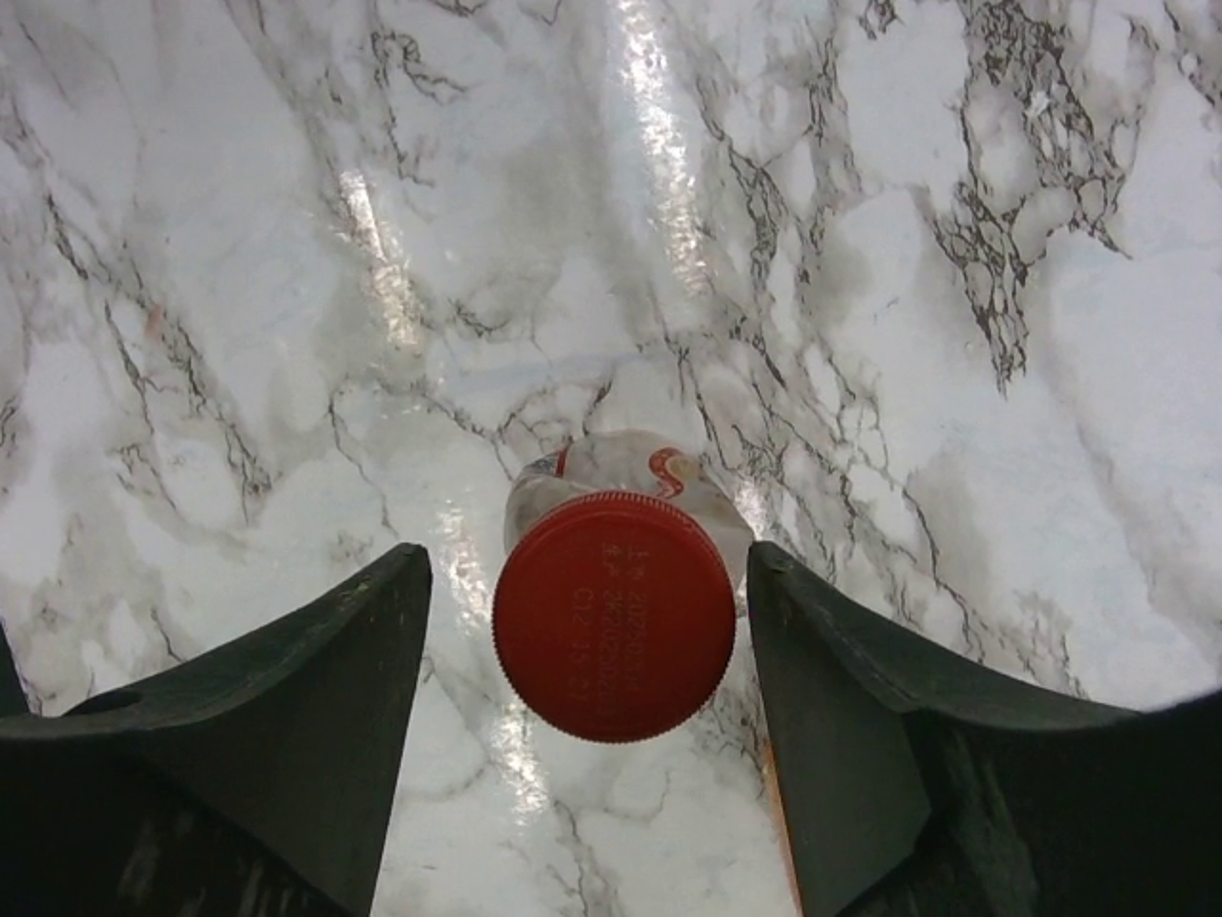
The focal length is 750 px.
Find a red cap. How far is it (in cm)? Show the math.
Pixel: (613, 610)
Edge pixels: (529, 705), (703, 531)
Size in the image = sqrt((703 - 529)^2 + (705 - 531)^2) = 246 px
True size ≈ 4.0 cm
Depth = focal length * true size / size in the image = 750 * 4.0 / 246 = 12.2 cm
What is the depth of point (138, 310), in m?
0.26
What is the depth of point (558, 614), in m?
0.12
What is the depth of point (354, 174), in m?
0.25
